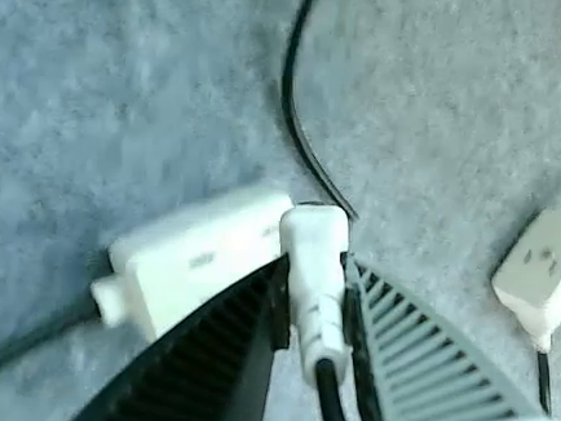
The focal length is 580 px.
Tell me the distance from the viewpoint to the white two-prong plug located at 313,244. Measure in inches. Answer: 4.9 inches
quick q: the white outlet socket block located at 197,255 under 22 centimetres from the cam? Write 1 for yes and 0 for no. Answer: 1
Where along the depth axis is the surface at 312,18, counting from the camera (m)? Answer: 0.179 metres
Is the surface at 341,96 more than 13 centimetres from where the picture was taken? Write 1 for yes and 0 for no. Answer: 1
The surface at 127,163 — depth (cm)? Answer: 15.9 centimetres
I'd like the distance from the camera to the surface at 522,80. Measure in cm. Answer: 24.3 centimetres
